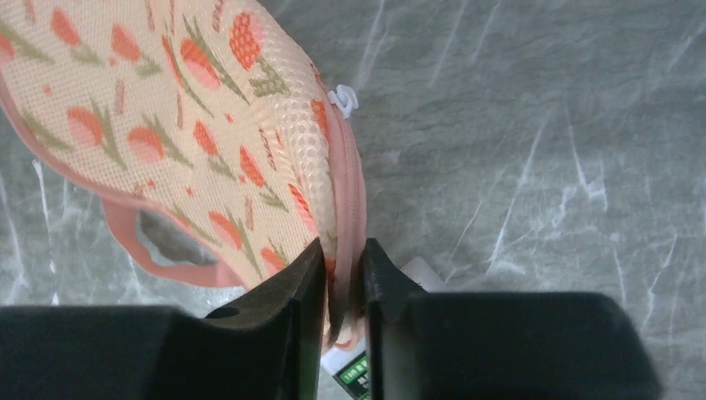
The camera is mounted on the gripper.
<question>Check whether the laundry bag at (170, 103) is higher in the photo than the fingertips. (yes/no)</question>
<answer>Yes.</answer>
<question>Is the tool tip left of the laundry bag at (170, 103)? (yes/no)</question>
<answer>No.</answer>
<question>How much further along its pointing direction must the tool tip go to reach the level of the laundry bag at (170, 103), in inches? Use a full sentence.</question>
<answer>In the pointing direction, the distance still to close between the jaws and the laundry bag at (170, 103) is 4.3 in.</answer>
